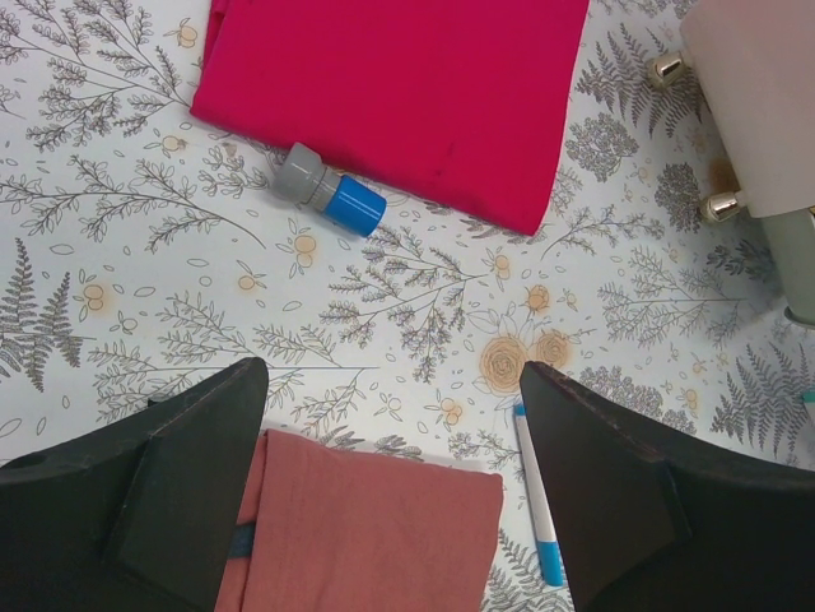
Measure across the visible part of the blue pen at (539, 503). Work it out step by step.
Physical size: about 12.6 cm
Opposite edges: (520, 403), (555, 586)
Size in the image = sqrt((555 - 520)^2 + (586 - 403)^2) = 186 px
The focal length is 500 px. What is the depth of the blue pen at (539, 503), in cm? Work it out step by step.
Distance from the camera = focal length * physical size / size in the image = 500 * 12.6 / 186 = 33.9 cm
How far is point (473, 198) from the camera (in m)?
0.334
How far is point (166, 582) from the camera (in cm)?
8.7
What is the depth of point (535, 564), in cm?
33.8
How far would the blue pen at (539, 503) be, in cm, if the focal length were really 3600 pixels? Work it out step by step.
Distance from the camera = focal length * physical size / size in the image = 3600 * 12.6 / 186 = 243.9 cm
